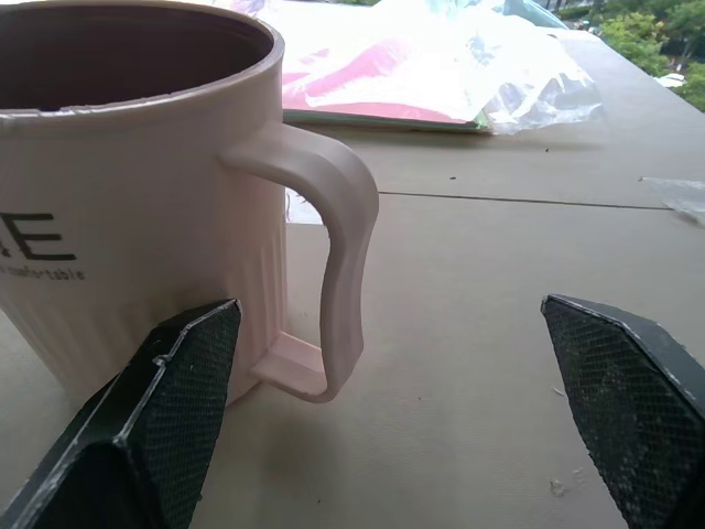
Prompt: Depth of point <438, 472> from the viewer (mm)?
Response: 125

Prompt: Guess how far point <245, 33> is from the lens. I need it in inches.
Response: 4.5

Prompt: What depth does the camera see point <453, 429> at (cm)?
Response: 13.6

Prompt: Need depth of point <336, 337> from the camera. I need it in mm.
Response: 109

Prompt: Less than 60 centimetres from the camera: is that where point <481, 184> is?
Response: Yes

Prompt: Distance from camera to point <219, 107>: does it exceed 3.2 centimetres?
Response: Yes

